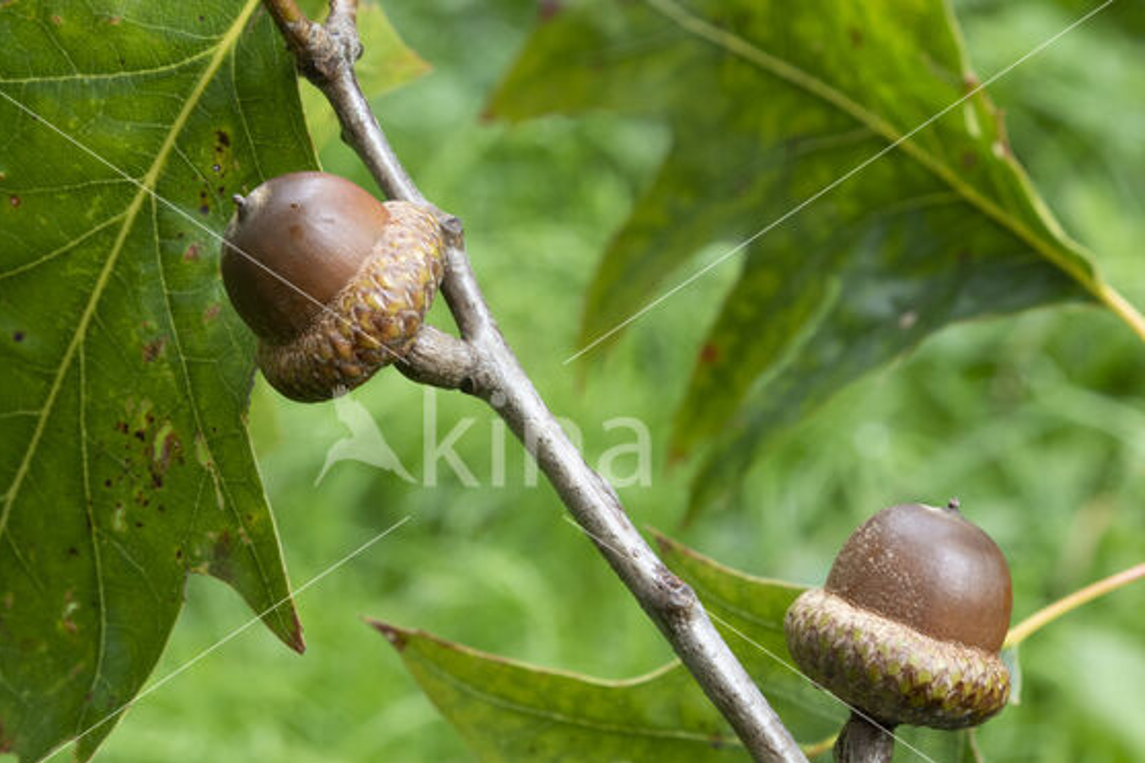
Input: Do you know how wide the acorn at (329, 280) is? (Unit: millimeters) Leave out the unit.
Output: 19
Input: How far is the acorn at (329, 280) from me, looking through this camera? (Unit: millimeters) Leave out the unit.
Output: 183
